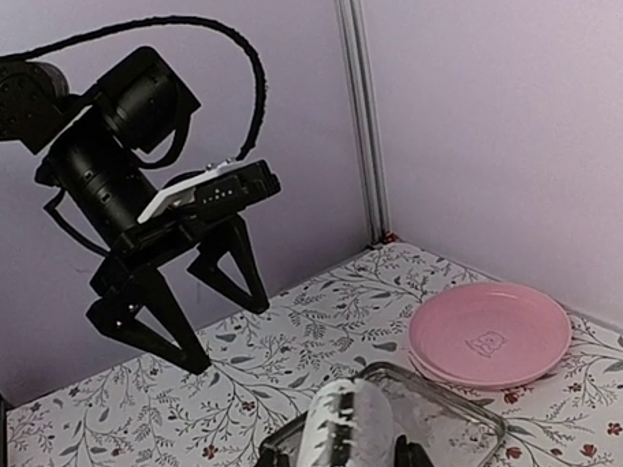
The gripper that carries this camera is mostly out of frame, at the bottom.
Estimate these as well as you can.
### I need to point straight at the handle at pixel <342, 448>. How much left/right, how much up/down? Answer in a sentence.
Lining up the fingers on the handle at pixel <342, 448> means moving them 0.0 cm left and 2.0 cm up.

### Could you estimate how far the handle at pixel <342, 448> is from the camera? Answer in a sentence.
The handle at pixel <342, 448> appears at a camera distance of 7.5 cm.

